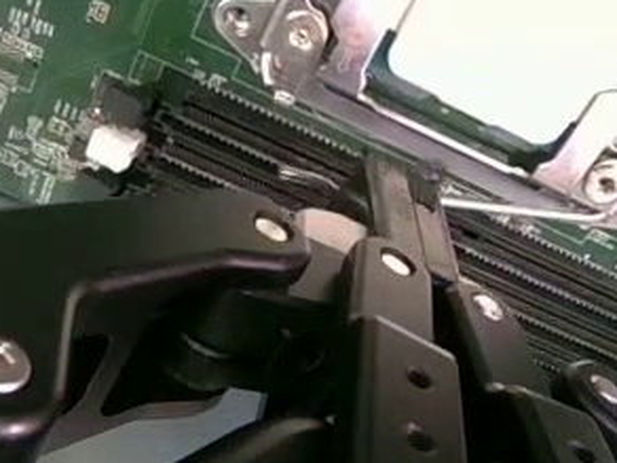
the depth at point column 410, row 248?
5.0 in
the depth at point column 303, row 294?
4.3 in
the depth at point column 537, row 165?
6.7 in
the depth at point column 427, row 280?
4.7 in
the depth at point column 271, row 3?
6.4 in
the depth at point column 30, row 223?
3.5 in
